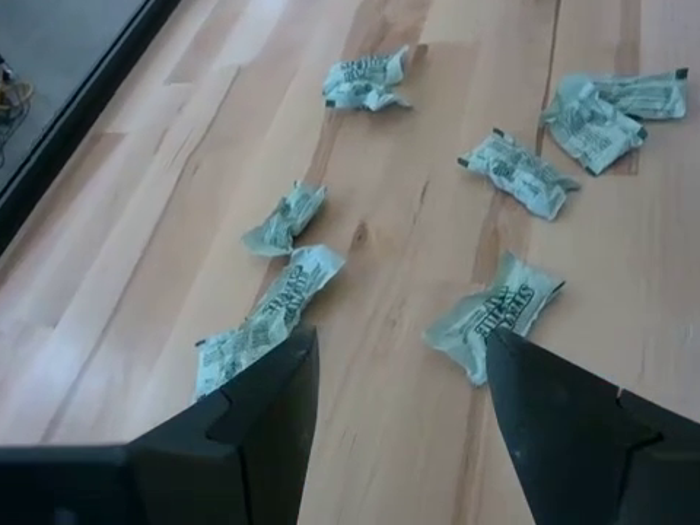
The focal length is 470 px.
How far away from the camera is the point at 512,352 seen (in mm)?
91

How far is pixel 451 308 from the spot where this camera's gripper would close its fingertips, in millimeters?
102

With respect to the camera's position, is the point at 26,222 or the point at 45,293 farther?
the point at 26,222

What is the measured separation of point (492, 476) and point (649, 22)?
0.842ft

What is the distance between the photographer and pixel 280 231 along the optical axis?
0.828ft

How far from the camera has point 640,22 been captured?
0.26 m

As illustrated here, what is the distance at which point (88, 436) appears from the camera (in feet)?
0.78

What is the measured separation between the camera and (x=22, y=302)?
0.31m

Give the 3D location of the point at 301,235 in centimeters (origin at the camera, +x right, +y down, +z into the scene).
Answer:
(-2.7, -1.5, 26.0)

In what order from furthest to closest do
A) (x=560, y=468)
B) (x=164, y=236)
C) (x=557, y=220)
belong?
(x=164, y=236) → (x=557, y=220) → (x=560, y=468)

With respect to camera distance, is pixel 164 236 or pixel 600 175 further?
pixel 164 236

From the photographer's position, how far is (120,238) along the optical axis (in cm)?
31.0

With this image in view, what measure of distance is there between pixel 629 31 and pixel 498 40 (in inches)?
2.84

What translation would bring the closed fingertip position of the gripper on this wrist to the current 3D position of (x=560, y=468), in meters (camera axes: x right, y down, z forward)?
(0.021, 0.013, -0.036)

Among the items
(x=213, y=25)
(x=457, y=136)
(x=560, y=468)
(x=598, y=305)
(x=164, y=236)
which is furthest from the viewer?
(x=213, y=25)

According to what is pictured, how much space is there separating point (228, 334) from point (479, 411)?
121 millimetres

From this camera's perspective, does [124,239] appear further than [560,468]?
Yes

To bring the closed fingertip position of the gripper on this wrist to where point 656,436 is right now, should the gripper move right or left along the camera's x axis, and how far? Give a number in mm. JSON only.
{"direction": "right", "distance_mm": 26}

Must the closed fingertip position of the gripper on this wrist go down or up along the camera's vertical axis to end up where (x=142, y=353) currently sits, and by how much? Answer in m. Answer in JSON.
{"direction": "down", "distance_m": 0.029}

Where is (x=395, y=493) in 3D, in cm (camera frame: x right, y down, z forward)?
(1.8, 8.8, 17.7)

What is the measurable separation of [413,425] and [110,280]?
209 millimetres

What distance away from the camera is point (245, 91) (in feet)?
1.16

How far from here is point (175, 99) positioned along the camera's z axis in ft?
1.24

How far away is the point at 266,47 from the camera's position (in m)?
0.38

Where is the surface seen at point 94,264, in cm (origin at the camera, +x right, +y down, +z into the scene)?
(-16.4, 0.1, 30.6)

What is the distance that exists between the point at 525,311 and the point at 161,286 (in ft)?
0.66

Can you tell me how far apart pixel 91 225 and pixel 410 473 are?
0.27 metres
